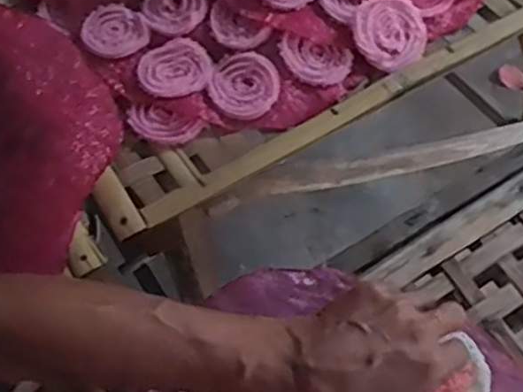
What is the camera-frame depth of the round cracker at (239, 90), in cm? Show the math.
Edge pixels: (206, 87), (280, 87)
Real size across the line of sight ≈ 7.3 cm
Size in the image = 280 - 206 = 74 px
Focal length ≈ 690 px
Distance from the camera = focal length * real size / size in the image = 690 * 7.3 / 74 = 68.1 cm
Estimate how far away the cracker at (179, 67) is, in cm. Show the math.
Edge pixels: (136, 69), (212, 69)
Real size across the line of sight ≈ 7.7 cm
Size in the image = 212 - 136 = 76 px
Distance from the camera = focal length * real size / size in the image = 690 * 7.7 / 76 = 69.9 cm
